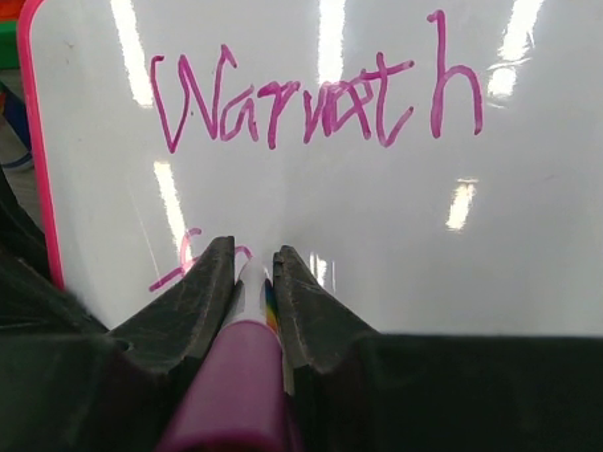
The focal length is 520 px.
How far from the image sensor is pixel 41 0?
0.203m

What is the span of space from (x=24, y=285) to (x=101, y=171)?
5.7cm

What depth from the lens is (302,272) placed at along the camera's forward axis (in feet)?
0.399

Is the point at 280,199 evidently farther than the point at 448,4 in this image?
Yes

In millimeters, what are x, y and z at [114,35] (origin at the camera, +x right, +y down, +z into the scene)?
(-76, -78, 202)

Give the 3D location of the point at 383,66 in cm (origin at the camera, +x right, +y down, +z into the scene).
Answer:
(3.0, -5.8, 18.9)

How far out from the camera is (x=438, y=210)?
19.7 cm

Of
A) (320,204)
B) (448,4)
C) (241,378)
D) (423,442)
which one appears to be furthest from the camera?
(320,204)

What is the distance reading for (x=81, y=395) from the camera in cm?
3.6

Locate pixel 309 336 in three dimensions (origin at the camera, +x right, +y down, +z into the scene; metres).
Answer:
(0.001, 0.017, 0.083)

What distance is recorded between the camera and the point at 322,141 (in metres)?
0.199

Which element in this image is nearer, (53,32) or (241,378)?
(241,378)

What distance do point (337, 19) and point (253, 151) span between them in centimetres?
5.9

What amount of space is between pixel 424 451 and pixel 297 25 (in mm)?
182

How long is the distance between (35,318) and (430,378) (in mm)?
221

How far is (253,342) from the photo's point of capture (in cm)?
8.8

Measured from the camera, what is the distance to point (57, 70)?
8.24 inches

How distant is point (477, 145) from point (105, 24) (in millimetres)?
153

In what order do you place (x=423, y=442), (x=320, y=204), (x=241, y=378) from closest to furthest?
(x=423, y=442) < (x=241, y=378) < (x=320, y=204)

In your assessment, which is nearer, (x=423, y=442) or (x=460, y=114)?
(x=423, y=442)

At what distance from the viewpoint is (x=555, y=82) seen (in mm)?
181

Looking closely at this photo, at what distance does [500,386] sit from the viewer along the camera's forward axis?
0.111 feet

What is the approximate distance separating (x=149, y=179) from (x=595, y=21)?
174 mm
